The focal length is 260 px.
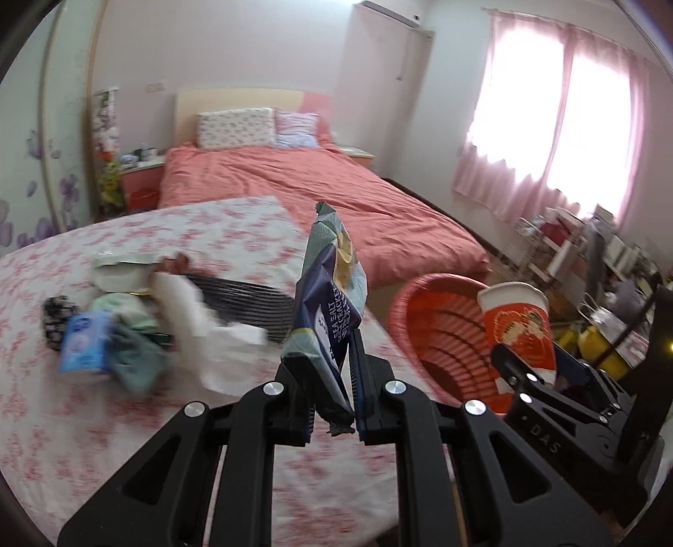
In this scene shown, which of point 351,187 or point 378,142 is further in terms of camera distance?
point 378,142

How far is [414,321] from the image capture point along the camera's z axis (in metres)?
0.454

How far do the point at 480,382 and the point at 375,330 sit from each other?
12.72 inches

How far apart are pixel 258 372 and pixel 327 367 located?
0.597ft

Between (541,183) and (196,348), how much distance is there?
248.3 centimetres

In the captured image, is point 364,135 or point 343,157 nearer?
point 343,157

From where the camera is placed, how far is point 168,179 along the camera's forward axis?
4.350ft

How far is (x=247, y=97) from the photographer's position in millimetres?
1815

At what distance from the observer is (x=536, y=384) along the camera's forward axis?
0.102 metres

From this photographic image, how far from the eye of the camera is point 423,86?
2.424 metres

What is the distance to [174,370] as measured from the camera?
19.9 centimetres

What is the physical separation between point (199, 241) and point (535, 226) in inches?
83.65

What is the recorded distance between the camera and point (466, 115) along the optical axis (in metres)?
2.127

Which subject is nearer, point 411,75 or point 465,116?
point 465,116

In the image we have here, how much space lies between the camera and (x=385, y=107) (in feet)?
8.595

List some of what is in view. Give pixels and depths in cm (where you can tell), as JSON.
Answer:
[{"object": "flowered bedspread", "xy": [147, 421], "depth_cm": 15.2}, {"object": "white crumpled tissue", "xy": [189, 312], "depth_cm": 17.8}, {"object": "basket", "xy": [438, 328], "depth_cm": 48.1}, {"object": "dark blue cracker bag", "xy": [332, 303], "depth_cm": 8.7}, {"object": "blue tissue pack", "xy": [84, 345]}, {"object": "pink bed", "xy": [316, 198]}]

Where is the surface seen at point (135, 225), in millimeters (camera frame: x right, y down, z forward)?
(-375, -93, 374)

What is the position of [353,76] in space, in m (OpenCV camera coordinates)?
(0.194, -2.138, 2.204)
